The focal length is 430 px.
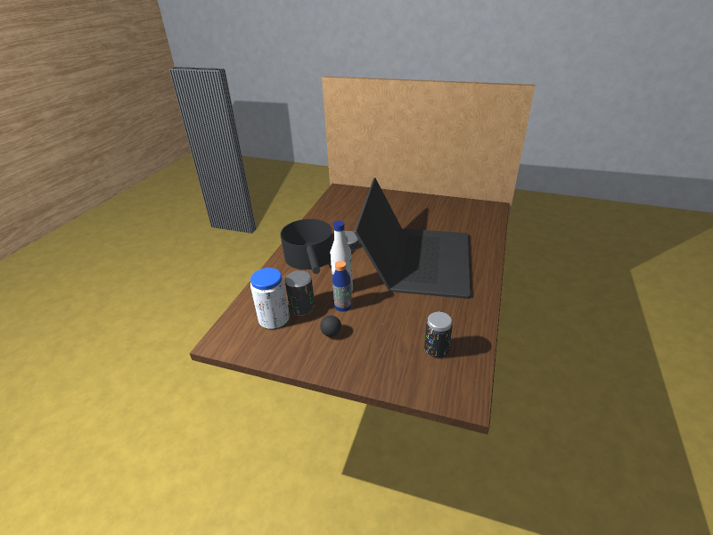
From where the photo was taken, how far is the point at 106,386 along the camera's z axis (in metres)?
2.073

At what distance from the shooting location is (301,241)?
60.23 inches

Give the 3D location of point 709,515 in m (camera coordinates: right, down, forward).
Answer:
(1.240, 0.871, 1.520)

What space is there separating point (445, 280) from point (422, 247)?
18.9cm

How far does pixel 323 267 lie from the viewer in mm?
1417

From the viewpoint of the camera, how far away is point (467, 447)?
175.9 cm

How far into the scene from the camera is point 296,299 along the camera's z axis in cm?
119.4

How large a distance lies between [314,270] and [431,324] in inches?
14.48

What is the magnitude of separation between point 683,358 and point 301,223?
1958mm

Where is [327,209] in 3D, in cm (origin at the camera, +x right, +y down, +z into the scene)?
(-11.6, -23.1, 173.6)

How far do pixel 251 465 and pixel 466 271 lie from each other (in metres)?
1.149

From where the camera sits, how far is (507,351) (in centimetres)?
216.7

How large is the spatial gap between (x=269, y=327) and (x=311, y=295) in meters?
0.144

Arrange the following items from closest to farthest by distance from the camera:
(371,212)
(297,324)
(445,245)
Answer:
(297,324), (371,212), (445,245)

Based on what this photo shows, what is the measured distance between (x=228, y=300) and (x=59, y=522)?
127.4cm

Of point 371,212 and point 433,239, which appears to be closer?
point 371,212

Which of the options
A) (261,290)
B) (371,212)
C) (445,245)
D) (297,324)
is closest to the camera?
(261,290)

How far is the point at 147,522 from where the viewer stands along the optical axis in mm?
1563

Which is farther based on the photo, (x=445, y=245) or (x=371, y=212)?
(x=445, y=245)

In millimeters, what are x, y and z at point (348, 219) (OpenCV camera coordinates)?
(-29, -184, 1667)

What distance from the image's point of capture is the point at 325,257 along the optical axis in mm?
1415

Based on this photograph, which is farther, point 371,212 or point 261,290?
point 371,212

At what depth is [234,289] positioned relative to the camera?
8.686 feet
